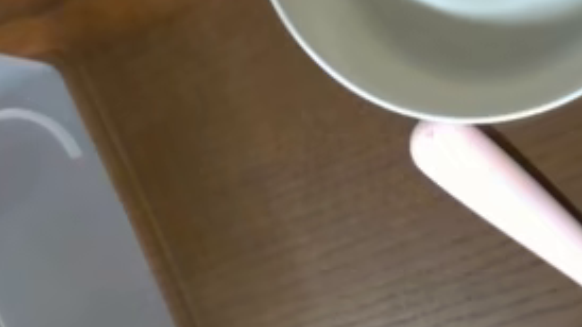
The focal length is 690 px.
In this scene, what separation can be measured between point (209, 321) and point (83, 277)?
0.055 m

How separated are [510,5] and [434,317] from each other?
0.345 ft

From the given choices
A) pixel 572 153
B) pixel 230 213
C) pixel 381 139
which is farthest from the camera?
pixel 230 213

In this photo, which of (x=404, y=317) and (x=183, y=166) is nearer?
(x=404, y=317)

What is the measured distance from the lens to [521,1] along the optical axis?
21.3cm

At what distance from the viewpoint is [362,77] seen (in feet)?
0.644

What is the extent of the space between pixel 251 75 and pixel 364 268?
0.077 meters

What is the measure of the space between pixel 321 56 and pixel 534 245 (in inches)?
3.57

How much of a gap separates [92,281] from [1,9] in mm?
115

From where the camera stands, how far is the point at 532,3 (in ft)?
0.696

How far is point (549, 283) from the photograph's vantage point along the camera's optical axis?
0.703ft

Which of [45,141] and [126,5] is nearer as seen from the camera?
[45,141]

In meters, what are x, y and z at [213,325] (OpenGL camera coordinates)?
(-0.028, -0.060, -0.257)

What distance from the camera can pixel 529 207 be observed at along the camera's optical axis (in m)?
0.212

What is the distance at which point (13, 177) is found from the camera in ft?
0.685

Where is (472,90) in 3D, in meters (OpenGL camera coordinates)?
(0.055, 0.022, -0.208)

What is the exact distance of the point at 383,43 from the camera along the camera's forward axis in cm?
22.6

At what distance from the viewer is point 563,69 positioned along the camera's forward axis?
20.2 centimetres

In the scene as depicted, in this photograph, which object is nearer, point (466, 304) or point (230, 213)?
point (466, 304)

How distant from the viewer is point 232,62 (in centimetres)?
24.7

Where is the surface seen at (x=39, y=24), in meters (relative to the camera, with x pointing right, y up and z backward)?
(-0.089, 0.049, -0.272)

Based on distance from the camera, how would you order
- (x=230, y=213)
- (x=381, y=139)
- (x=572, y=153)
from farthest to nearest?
(x=230, y=213), (x=381, y=139), (x=572, y=153)

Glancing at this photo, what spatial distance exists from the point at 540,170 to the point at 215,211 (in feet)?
0.375
